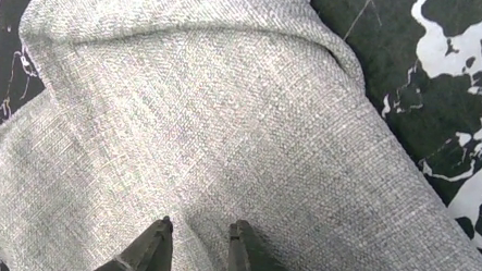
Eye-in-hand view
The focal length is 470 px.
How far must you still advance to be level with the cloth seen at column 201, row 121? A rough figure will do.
about 28 mm
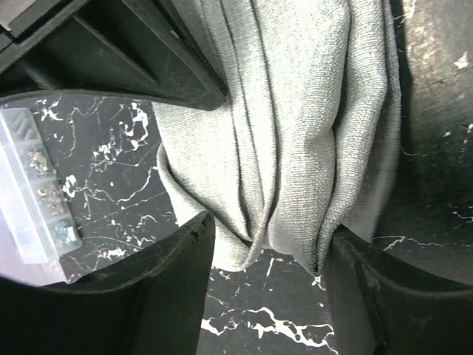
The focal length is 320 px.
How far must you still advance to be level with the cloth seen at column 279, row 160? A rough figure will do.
about 39 mm
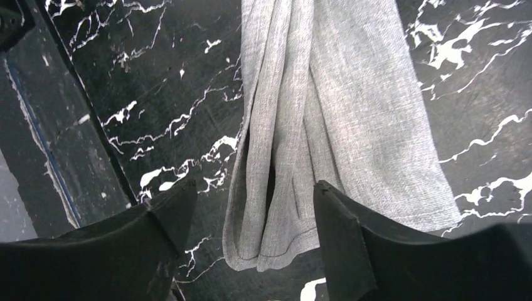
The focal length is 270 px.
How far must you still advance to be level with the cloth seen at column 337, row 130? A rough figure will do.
about 54 mm
